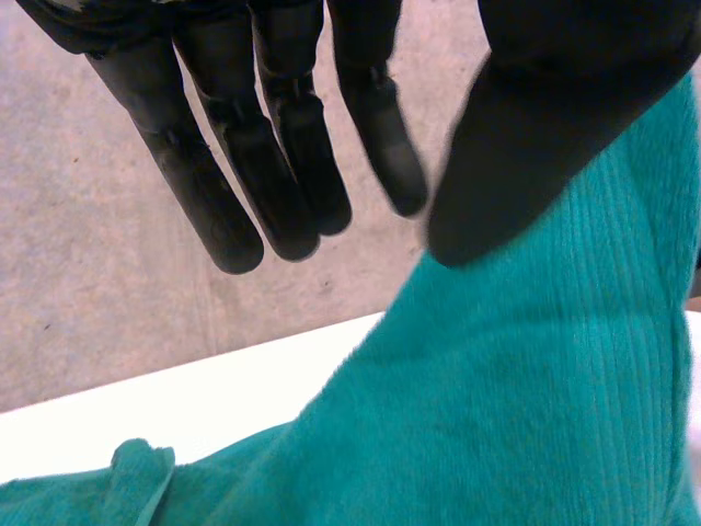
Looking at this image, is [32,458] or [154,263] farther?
[154,263]

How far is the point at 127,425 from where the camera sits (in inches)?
19.74

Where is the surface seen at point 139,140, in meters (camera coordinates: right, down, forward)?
(-0.302, -0.180, 0.610)

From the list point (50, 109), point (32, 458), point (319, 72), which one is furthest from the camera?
point (319, 72)

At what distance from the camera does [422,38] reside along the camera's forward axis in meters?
0.826

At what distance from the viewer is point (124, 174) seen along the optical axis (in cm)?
60.4

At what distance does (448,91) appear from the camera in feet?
2.859

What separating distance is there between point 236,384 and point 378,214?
409 millimetres

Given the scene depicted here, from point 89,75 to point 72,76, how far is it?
19 mm

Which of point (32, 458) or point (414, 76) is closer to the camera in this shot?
point (32, 458)

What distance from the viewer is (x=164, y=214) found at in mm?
635

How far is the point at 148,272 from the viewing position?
631 mm

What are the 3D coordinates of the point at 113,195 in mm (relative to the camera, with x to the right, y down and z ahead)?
(-334, -100, 599)

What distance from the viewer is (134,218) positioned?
0.615m

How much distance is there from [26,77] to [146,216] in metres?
0.218

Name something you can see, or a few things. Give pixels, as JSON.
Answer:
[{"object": "towel", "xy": [493, 415]}]

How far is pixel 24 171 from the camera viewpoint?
547 mm

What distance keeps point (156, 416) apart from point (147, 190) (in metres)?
0.316
